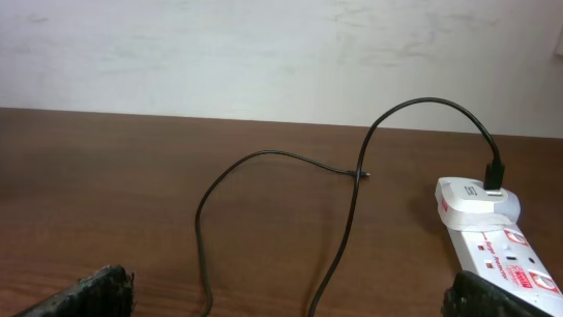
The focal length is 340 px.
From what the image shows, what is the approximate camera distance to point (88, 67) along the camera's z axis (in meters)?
0.641

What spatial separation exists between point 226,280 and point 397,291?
15.6 centimetres

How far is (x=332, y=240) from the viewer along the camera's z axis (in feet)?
1.160

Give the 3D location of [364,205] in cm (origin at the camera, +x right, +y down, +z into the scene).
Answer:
(10.2, 5.7, 40.6)

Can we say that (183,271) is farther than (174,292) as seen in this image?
Yes

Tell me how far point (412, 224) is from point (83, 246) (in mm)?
355

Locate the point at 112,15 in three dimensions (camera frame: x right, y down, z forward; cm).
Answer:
(-29.1, -24.7, 58.6)

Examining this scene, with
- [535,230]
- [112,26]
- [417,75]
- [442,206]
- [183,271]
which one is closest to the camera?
[183,271]

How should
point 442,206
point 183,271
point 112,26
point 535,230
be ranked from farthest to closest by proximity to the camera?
point 112,26 > point 535,230 > point 442,206 > point 183,271

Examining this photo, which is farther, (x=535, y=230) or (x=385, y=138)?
(x=385, y=138)

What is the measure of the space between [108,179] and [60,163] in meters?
0.103

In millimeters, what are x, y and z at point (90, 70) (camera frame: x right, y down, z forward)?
(-360, -165, 643)

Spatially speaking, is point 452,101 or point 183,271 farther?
point 452,101

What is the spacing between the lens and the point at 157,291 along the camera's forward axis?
299 millimetres

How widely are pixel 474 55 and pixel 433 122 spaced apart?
12.6 centimetres

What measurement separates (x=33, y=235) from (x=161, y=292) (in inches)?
7.06

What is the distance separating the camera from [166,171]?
0.483 m

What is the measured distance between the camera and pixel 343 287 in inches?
11.83

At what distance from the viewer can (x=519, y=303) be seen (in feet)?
0.229

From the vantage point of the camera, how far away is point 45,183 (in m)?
0.456

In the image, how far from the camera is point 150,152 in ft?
1.745

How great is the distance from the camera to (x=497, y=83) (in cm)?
54.4

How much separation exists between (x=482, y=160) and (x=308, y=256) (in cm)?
34.1
